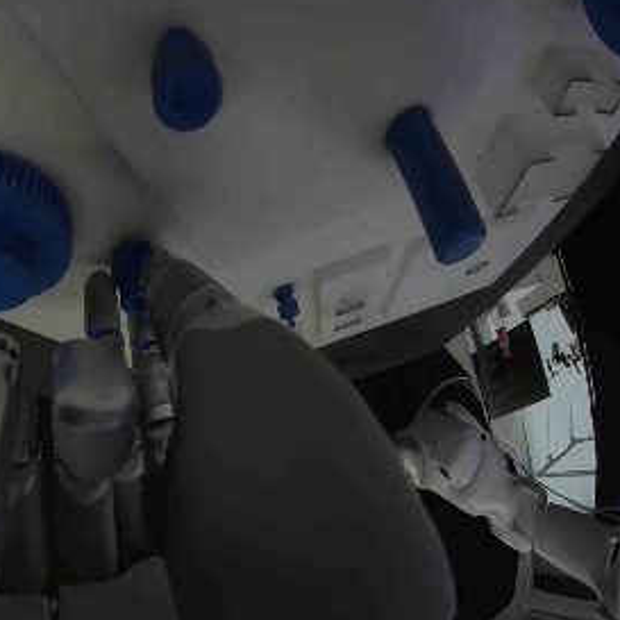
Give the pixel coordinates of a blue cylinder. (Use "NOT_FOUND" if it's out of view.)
[434, 185]
